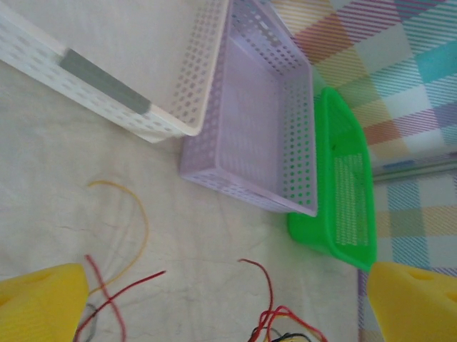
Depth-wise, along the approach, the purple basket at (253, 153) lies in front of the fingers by 41 cm.
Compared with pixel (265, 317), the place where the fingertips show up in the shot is higher.
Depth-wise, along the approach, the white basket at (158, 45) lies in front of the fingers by 36 cm.
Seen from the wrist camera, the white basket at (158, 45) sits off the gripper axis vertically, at 6 cm up.
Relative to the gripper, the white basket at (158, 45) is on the left.
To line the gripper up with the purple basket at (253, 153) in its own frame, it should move 5 cm to the right and 12 cm down.
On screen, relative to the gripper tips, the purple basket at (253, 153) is higher.
